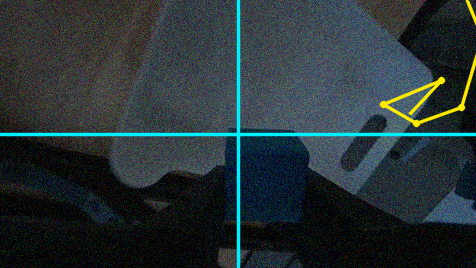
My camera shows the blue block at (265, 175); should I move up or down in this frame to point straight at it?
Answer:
up
